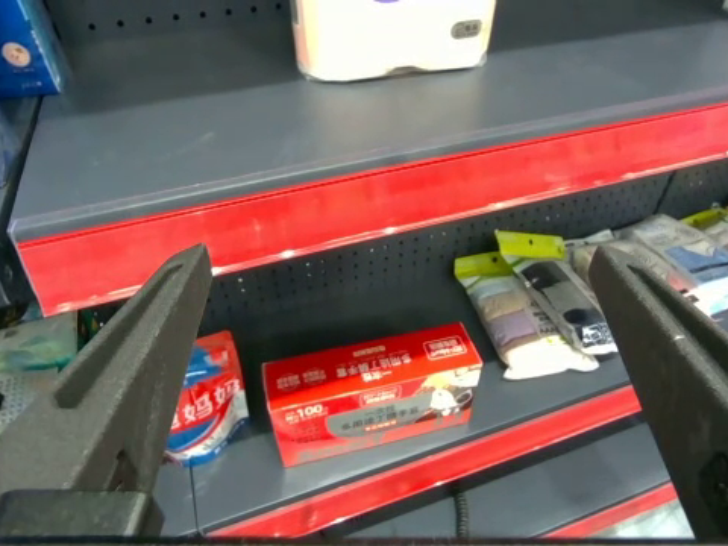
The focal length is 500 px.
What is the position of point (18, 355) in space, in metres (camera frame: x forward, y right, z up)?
(0.458, -0.322, -0.077)

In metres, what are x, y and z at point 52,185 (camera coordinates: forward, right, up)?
(0.274, -0.173, 0.048)

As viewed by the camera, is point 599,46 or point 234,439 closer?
point 599,46

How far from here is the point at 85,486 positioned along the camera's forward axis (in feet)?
0.224

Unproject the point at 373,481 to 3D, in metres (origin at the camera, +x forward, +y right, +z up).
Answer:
(0.564, 0.011, -0.241)

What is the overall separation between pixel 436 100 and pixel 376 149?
0.284 ft

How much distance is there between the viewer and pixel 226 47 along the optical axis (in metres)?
0.445

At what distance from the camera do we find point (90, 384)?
0.085 meters

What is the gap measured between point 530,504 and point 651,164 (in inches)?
29.83

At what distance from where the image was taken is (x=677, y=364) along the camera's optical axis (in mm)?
91

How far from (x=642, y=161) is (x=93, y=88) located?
410 millimetres

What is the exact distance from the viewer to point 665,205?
0.884 m

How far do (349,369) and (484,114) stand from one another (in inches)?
12.01

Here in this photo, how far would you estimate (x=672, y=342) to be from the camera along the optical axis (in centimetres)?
9.3

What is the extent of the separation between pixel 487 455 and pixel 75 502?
61.8 cm

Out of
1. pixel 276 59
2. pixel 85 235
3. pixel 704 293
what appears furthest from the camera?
pixel 704 293

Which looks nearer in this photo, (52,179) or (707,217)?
(52,179)

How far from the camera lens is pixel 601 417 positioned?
0.661 m

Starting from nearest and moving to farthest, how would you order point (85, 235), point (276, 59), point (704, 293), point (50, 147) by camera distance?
point (85, 235) < point (50, 147) < point (276, 59) < point (704, 293)

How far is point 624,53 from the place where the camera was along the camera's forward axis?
0.421 m

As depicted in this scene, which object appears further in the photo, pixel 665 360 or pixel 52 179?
pixel 52 179

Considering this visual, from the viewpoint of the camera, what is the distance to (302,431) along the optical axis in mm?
526

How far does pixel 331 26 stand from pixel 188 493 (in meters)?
0.497
